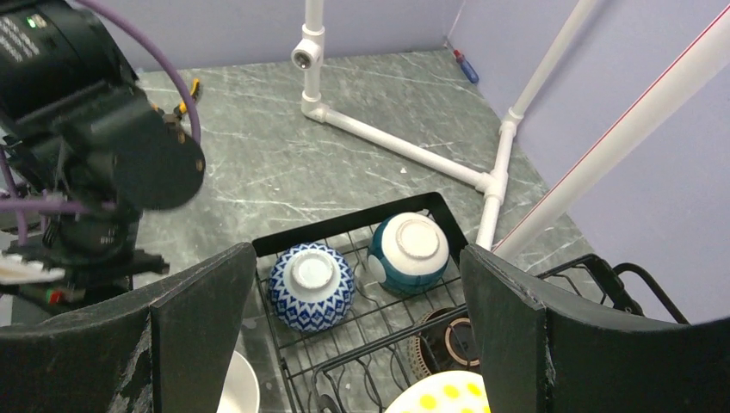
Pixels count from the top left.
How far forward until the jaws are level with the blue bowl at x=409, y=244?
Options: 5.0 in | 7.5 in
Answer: 7.5 in
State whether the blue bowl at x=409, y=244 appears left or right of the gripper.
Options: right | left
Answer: right
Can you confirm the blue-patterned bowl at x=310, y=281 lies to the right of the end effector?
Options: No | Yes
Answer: No
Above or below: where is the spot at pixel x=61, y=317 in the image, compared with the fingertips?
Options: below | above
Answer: below
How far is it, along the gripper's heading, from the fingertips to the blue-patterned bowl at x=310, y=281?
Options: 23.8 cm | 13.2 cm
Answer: 13.2 cm
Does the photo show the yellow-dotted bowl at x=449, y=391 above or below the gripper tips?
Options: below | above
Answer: below
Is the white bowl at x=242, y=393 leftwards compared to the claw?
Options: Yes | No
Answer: Yes
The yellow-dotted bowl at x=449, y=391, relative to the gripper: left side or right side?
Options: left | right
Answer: right
